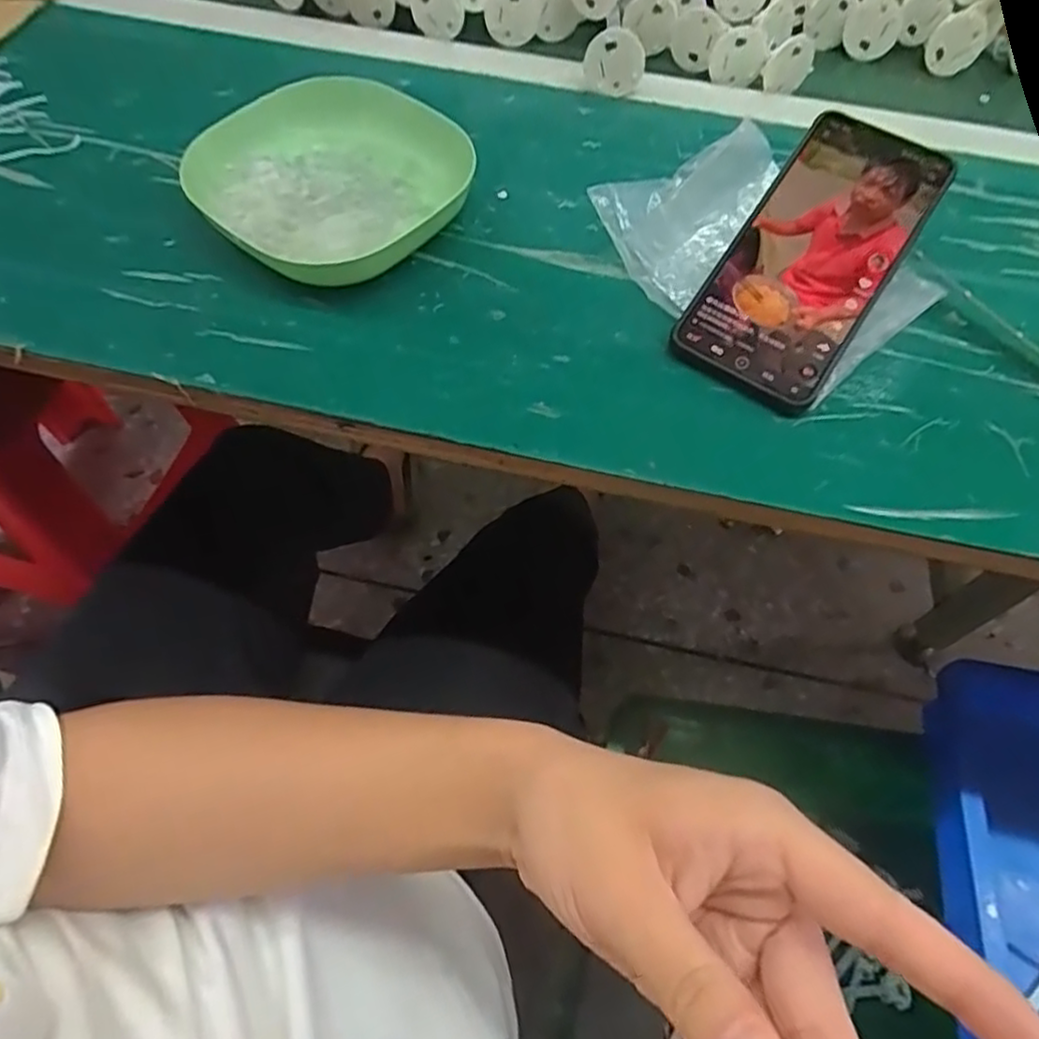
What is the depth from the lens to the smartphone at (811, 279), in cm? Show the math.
Opposite edges: (894, 134), (734, 384)
True size across the line of sight ≈ 15.3 cm
Size in the image = sqrt((894 - 734)^2 + (384 - 134)^2) = 297 px
Focal length ≈ 680 px
Depth = focal length * true size / size in the image = 680 * 15.3 / 297 = 35.0 cm
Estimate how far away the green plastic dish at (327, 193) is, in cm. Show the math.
Opposite edges: (178, 180), (473, 180)
True size across the line of sight ≈ 16.4 cm
Size in the image = 473 - 178 = 295 px
Depth = focal length * true size / size in the image = 680 * 16.4 / 295 = 37.8 cm
